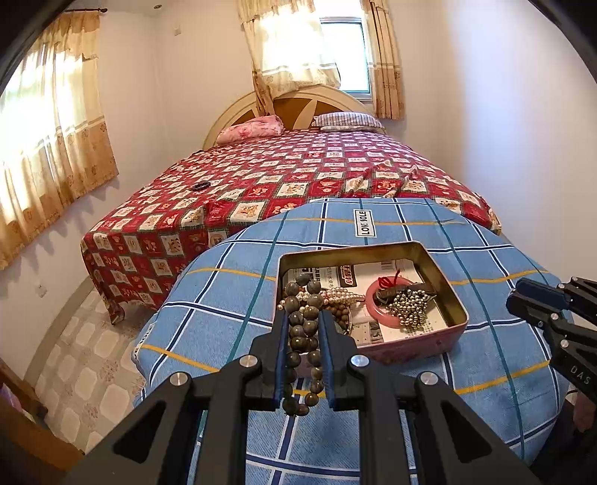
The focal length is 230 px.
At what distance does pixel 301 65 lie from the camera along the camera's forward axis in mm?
1657

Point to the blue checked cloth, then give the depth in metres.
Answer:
(231, 306), 0.284 metres

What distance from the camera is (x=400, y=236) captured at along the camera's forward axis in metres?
0.377

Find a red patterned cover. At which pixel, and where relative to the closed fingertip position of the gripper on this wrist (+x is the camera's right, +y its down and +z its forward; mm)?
(284, 175), offset (-54, -296, 579)

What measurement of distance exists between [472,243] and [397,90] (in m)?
2.185

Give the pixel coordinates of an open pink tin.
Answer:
(457, 324)

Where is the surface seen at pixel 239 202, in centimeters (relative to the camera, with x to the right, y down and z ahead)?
(-16.7, -14.9, 59.8)

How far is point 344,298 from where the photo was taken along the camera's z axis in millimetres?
251

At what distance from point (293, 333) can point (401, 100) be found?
2490mm

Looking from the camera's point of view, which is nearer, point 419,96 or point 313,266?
point 313,266

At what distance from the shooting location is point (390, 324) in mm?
241

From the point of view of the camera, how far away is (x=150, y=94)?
1656 mm

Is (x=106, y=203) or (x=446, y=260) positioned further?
(x=106, y=203)

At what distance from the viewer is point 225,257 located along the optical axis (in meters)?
0.367

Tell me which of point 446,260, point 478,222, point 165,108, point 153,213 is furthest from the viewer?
point 165,108

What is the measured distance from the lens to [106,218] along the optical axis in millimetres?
769

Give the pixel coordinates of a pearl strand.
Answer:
[338, 297]

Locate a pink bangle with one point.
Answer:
[370, 304]

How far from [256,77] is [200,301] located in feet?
7.750

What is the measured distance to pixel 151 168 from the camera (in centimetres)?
197.2

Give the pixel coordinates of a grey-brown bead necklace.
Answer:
[302, 328]

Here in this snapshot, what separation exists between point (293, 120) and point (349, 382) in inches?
95.85

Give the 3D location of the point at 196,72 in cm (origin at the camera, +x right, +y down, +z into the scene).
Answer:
(-115.7, -203.4, 171.5)
